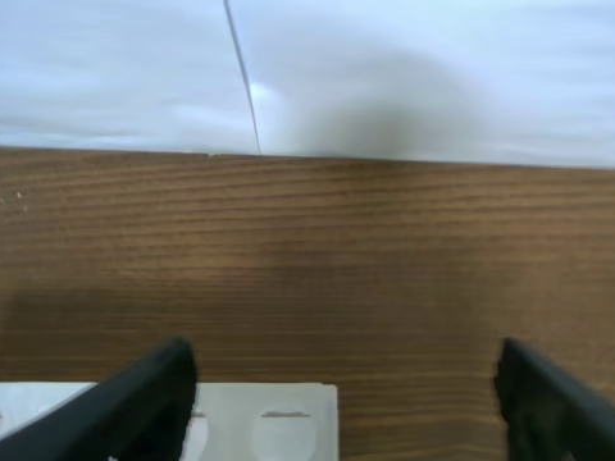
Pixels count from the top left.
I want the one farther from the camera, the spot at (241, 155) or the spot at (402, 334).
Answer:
The spot at (241, 155).
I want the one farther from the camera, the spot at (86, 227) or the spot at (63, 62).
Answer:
The spot at (86, 227).
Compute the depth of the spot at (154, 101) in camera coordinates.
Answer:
0.250 metres.
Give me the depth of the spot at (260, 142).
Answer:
0.274 metres.
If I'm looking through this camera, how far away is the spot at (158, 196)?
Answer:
0.272 metres.
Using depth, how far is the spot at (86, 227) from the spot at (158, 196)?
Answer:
0.045 metres.
